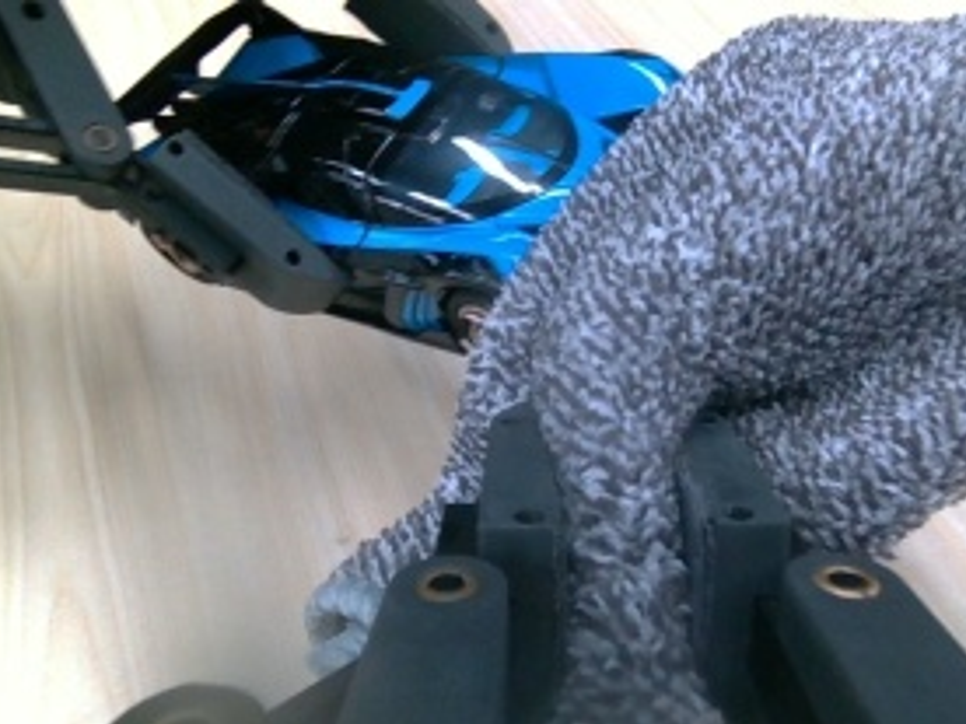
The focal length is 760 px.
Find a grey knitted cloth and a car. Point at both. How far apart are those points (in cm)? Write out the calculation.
Grey knitted cloth: at (901, 250), depth ≈ 8.7 cm
Car: at (418, 159), depth ≈ 14.7 cm
Gap in the image plane ≈ 7.2 cm
Depth gap = 14.7 - 8.7 = 6.0 cm
Distance = sqrt(gap in the image plane^2 + depth gap^2) = sqrt(7.2^2 + 6.0^2) = 9.4 cm
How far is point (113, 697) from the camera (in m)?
0.195
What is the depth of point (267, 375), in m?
0.246
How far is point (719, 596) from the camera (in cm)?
7.7
